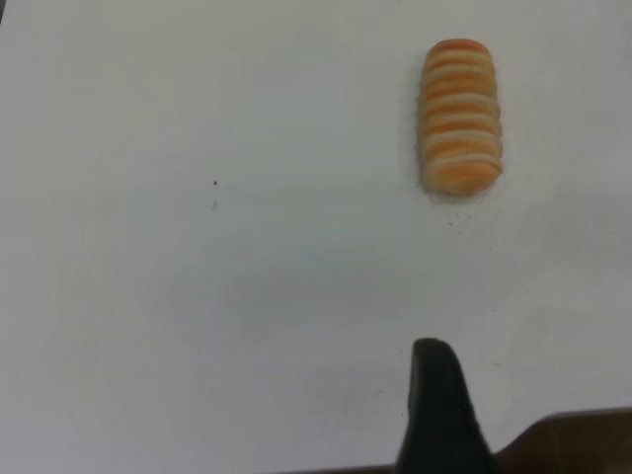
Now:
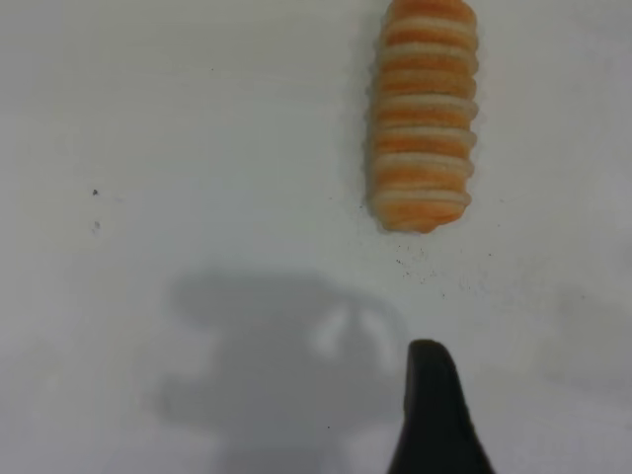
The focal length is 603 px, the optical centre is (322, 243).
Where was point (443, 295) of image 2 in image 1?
[489, 246]
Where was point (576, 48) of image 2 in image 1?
[570, 83]
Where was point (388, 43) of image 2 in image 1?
[428, 71]
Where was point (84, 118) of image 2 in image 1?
[214, 136]
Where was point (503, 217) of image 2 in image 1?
[530, 192]
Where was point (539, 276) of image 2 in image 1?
[566, 232]
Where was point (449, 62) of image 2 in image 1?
[474, 75]
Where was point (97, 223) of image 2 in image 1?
[221, 200]
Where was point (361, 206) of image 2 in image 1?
[417, 187]
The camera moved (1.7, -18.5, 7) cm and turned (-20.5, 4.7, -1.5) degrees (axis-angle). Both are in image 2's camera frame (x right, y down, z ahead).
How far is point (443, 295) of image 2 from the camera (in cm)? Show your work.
In image 1: (489, 246)
Lens distortion: small
Corrected for the turn = (489, 246) rotated by (20.5, -4.7, 1.5) degrees = (448, 27)
Shift in y = 27 - 295 = -268 px
Pixels from centre = 27 - 243 = -216 px
Depth = (focal length × move down - pixels from centre × move ahead) / shift = (603 × (-18.5) - (-216) × 7) / (-268) = (-11155.5 - (-1512)) / (-268) = -9643.5 / (-268) = 36.0 cm
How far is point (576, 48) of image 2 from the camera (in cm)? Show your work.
In image 1: (570, 83)
Lens distortion: small
Corrected for the turn = (570, 83) rotated by (20.5, -4.7, 1.5) degrees = (559, -167)
Shift in y = -167 - 48 = -215 px
Pixels from centre = -167 - 243 = -410 px
Depth = (focal length × move down - pixels from centre × move ahead) / shift = (603 × (-18.5) - (-410) × 7) / (-215) = (-11155.5 - (-2870)) / (-215) = -8285.5 / (-215) = 38.5 cm
